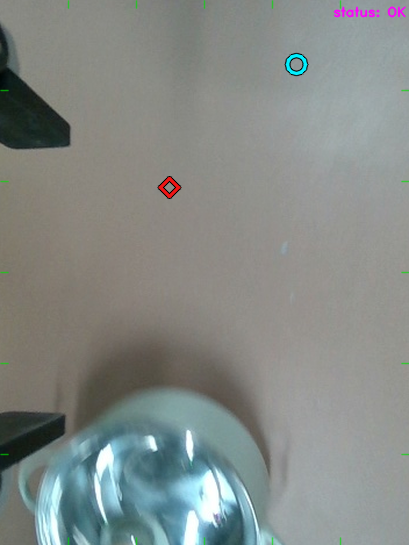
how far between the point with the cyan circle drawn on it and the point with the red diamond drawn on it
Approx. 21.2 centimeters
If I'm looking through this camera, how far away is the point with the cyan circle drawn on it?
Approx. 55.6 centimeters
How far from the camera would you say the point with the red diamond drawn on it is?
Approx. 58.4 centimeters
